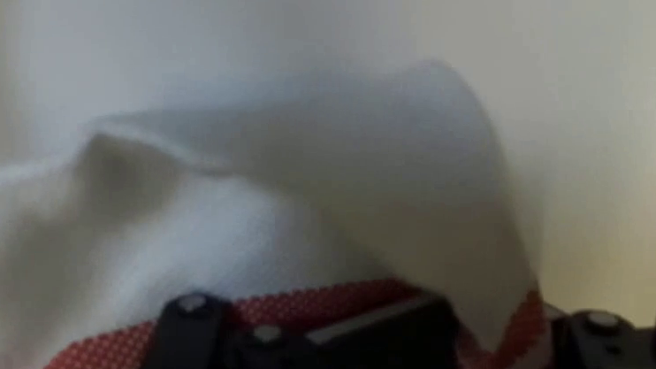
Prompt: please estimate depth for point x=269, y=340
A: 25.4 centimeters
B: 12.1 centimeters
Response: B

Prompt: What depth does the camera see the dish cloth near x=176, y=233 at?
A: 14.2 centimeters
B: 7.9 centimeters
Response: A

Prompt: Say the depth of point x=485, y=29.
A: 15.6 centimeters
B: 8.9 centimeters
Response: A

